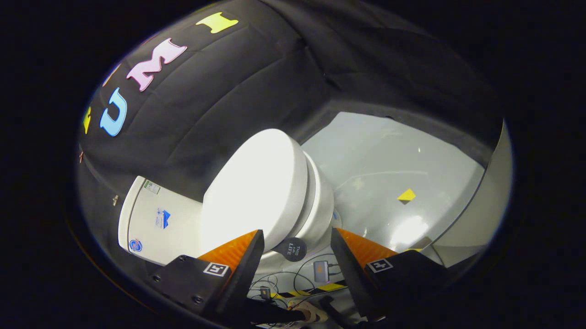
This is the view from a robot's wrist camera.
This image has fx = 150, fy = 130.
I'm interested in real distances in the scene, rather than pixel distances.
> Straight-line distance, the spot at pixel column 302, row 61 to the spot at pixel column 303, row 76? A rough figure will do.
roughly 112mm
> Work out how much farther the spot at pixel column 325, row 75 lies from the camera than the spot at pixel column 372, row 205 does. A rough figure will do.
It's 304mm farther away.
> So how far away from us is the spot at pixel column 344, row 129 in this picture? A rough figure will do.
Around 736mm.
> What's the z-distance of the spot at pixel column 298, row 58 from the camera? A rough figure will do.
The depth is 615mm.
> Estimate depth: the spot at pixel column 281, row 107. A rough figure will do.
Its depth is about 793mm.
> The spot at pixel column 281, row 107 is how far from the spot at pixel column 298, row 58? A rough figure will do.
Estimated: 373mm.
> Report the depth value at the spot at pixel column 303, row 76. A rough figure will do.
The spot at pixel column 303, row 76 sits about 708mm away.
